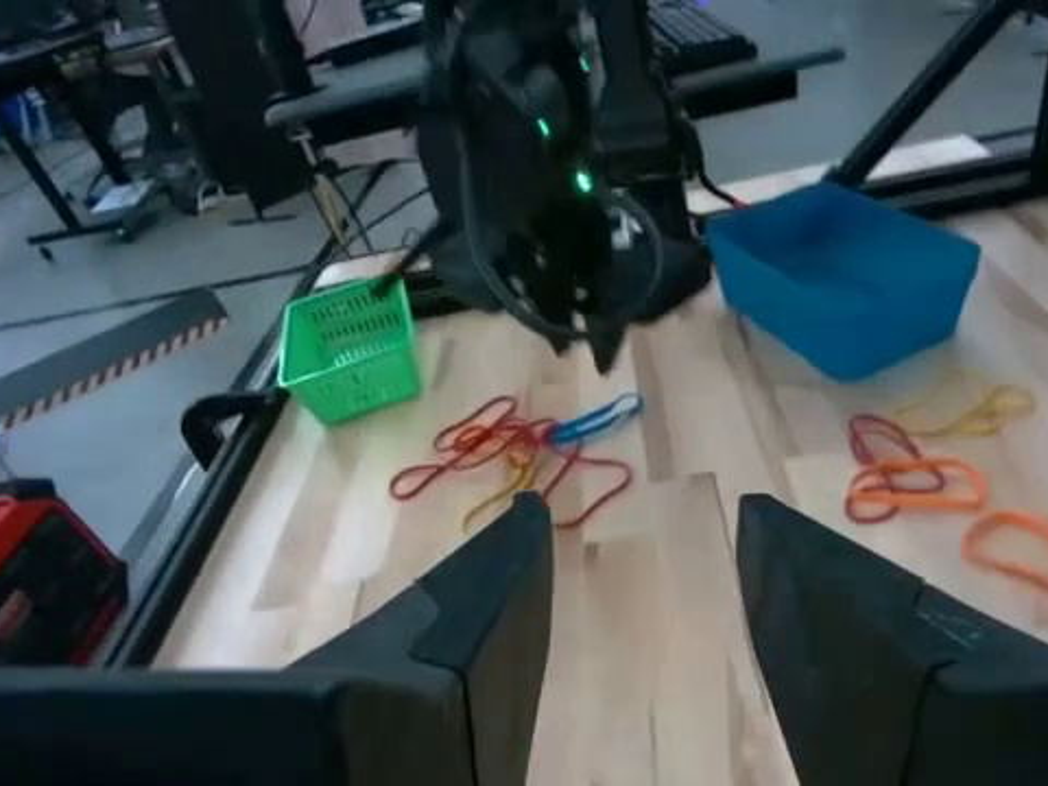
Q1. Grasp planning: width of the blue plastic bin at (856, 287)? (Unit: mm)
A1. 205 mm

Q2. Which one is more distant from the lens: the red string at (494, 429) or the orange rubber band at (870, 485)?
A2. the red string

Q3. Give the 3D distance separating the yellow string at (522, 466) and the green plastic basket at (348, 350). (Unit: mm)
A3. 282 mm

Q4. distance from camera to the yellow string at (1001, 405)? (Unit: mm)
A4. 451 mm

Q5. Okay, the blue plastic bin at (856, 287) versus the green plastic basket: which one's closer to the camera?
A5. the blue plastic bin

